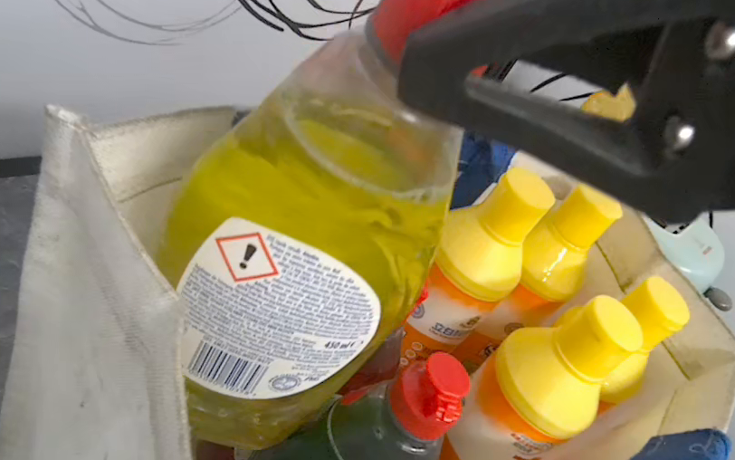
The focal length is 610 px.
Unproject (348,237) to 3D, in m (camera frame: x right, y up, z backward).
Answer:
(-0.006, -0.003, -0.174)

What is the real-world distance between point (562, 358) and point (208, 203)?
0.175 metres

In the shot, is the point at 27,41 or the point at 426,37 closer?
the point at 426,37

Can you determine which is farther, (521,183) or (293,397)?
(521,183)

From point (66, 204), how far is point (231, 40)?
1.347 ft

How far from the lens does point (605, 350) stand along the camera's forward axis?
0.861 feet

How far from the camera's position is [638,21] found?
12.7cm

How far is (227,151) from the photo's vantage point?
0.595ft

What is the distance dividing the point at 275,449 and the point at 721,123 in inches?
9.16

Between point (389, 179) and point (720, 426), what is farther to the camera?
point (720, 426)

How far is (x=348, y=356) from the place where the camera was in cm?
20.3

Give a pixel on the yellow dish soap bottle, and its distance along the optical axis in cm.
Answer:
(308,244), 17.6 cm

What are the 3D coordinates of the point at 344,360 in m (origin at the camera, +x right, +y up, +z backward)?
(-0.008, -0.043, -0.205)

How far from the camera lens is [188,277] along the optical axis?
0.189 m

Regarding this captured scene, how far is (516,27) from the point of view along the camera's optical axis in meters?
0.132

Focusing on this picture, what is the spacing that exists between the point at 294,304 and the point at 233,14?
431 mm

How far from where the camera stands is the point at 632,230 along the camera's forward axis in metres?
0.348

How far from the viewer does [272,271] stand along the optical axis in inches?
7.09
